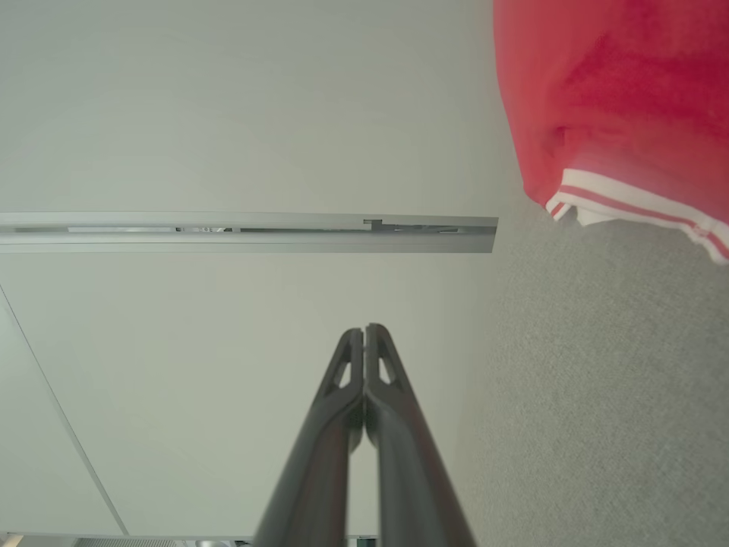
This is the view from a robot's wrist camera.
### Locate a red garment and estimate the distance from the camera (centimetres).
(x=650, y=106), 14.9 cm

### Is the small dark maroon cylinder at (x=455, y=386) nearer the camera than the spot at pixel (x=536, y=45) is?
I don't see any small dark maroon cylinder in this image.

